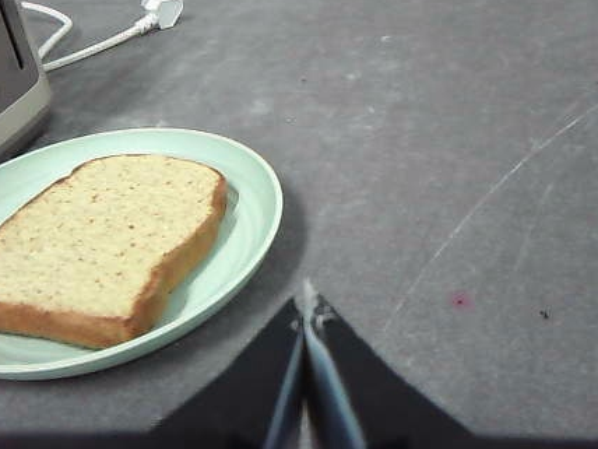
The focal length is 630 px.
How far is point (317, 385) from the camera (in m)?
0.11
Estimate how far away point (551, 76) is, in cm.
47.7
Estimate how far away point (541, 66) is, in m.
0.49
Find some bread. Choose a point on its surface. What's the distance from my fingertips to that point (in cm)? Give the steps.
Where the fingertips would meet: at (306, 312), depth ≈ 13.4 cm
Bread: at (83, 266), depth ≈ 30.3 cm
Ahead = object depth - fingertip depth = 30.3 - 13.4 = 16.9 cm
Right of the fingertips ≈ -10.7 cm
Down from the fingertips ≈ 1.0 cm
Straight-line distance = √(ahead² + right² + down²) = √(16.9² + (-10.7)² + 1.0²) = 20.0 cm
